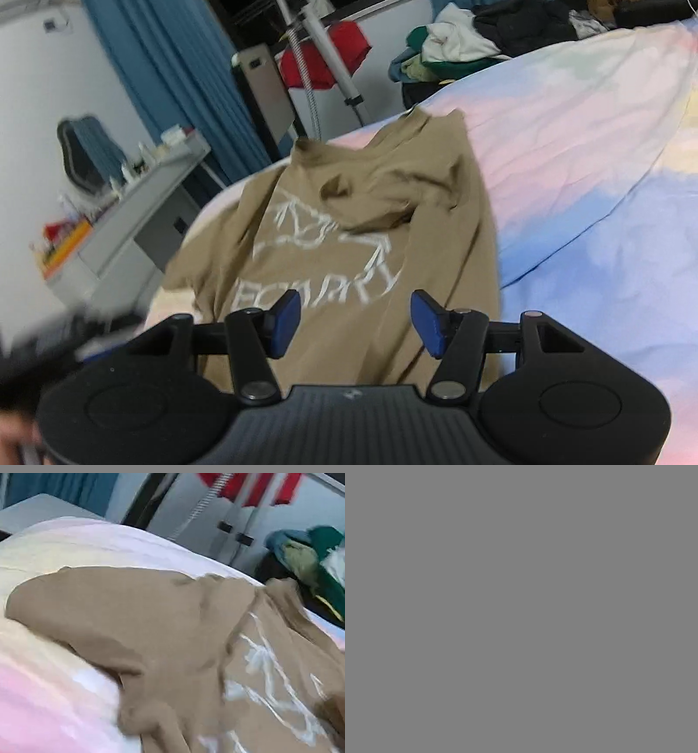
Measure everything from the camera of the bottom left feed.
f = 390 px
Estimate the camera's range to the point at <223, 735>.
It's roughly 299 mm from the lens.
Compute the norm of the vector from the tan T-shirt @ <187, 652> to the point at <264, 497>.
My estimate is 862 mm.
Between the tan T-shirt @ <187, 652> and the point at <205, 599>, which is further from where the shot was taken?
The point at <205, 599>, by depth.
